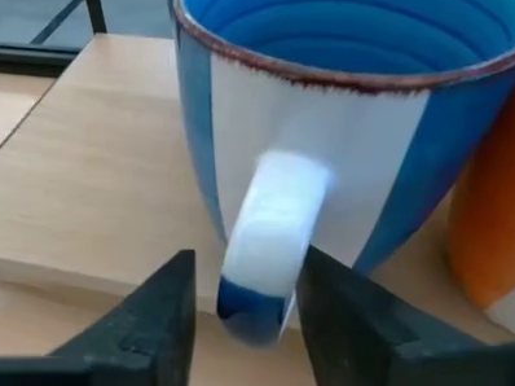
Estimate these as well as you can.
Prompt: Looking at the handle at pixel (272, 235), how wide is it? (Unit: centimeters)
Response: 1.6

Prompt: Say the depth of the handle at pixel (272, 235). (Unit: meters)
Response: 0.088

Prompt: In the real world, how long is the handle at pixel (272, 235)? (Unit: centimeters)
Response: 4.4

